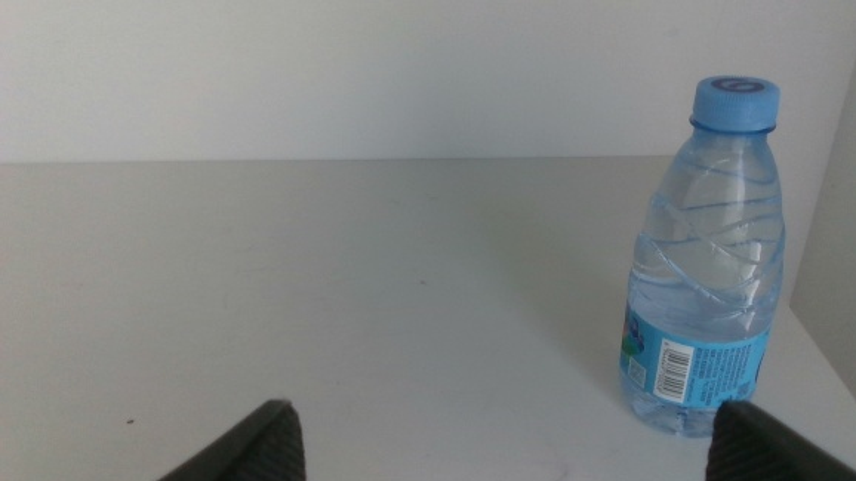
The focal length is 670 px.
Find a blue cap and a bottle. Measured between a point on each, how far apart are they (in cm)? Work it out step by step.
Blue cap: pixel (735, 98), depth ≈ 24.5 cm
Bottle: pixel (705, 276), depth ≈ 27.3 cm
Gap across the image ≈ 6.5 cm
Depth gap = 27.3 − 24.5 = 2.8 cm
Total distance = √(gap across the image² + depth gap²) = √(6.5² + 2.8²) = 7.1 cm
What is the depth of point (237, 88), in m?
0.586
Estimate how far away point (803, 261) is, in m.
0.672
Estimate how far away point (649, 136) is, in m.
0.620
